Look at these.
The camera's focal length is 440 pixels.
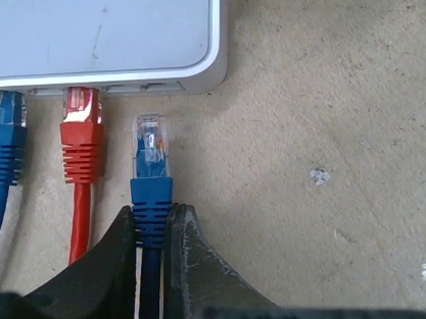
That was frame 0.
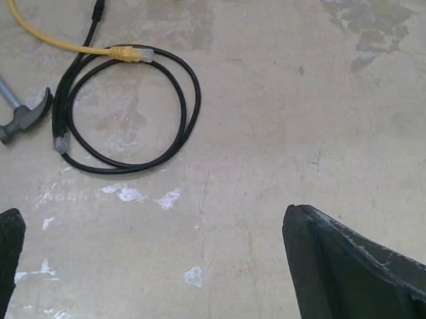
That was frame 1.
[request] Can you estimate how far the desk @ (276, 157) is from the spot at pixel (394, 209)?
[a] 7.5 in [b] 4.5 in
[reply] [b] 4.5 in
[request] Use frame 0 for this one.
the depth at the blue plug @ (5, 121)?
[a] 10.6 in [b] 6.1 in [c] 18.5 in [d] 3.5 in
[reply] [b] 6.1 in
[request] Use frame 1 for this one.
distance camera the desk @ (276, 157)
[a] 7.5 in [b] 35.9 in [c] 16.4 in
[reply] [c] 16.4 in
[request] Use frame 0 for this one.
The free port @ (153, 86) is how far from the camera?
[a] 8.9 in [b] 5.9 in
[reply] [b] 5.9 in
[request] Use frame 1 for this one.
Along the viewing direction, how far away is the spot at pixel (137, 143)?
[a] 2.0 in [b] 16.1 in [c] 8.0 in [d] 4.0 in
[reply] [b] 16.1 in
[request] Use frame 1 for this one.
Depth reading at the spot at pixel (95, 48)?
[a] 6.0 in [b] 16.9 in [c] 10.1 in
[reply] [b] 16.9 in
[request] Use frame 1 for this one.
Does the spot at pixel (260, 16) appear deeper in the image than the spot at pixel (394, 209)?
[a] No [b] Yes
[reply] [b] Yes
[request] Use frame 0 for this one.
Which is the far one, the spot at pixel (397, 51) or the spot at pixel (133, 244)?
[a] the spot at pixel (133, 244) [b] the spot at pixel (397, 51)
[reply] [b] the spot at pixel (397, 51)
